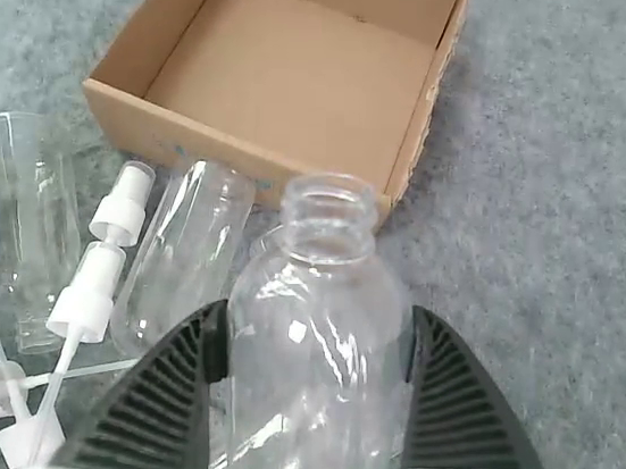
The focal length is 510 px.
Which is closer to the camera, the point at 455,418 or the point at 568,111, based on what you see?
the point at 455,418

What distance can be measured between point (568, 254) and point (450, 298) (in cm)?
7.7

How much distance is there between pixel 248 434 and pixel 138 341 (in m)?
0.13

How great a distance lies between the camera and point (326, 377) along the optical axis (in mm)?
130

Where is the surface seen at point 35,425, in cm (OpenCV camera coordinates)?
(-11.8, 8.1, 22.0)

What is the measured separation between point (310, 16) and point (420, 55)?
7.9 centimetres

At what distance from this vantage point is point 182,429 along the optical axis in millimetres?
92

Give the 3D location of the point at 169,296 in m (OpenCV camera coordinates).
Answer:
(-0.073, 0.032, 0.262)

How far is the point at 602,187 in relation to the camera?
0.31 metres

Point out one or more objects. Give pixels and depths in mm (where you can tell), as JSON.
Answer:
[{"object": "brown cardboard box", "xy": [189, 135], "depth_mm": 256}, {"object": "clear plastic bottle", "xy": [314, 273]}]

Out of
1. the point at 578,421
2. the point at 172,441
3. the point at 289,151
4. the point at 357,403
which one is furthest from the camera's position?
the point at 289,151

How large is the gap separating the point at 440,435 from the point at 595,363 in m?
0.22

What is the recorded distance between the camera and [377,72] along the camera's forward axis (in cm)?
33.4

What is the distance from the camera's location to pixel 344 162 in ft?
1.00

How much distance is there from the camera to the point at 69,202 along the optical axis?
0.28 metres

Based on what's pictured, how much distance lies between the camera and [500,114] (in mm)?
330

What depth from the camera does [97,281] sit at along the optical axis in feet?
0.78

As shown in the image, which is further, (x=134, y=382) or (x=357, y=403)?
(x=357, y=403)
